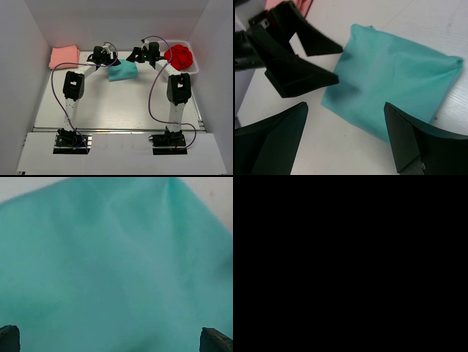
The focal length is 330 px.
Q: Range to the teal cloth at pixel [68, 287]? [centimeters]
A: The image puts the teal cloth at pixel [68, 287] at a depth of 23.1 cm.
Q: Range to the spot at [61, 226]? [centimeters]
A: From the lens, the spot at [61, 226] is about 23.9 cm away.
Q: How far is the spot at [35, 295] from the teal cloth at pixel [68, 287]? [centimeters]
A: The distance from the spot at [35, 295] to the teal cloth at pixel [68, 287] is 2.5 cm.
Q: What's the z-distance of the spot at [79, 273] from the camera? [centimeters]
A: The camera is separated from the spot at [79, 273] by 23.7 cm.
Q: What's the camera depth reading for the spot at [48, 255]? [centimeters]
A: The spot at [48, 255] is at a depth of 22.9 cm.
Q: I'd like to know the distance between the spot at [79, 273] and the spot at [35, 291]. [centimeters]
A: The spot at [79, 273] and the spot at [35, 291] sit about 3.6 cm from each other.
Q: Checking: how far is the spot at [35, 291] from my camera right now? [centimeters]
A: In camera coordinates, the spot at [35, 291] has a depth of 21.8 cm.
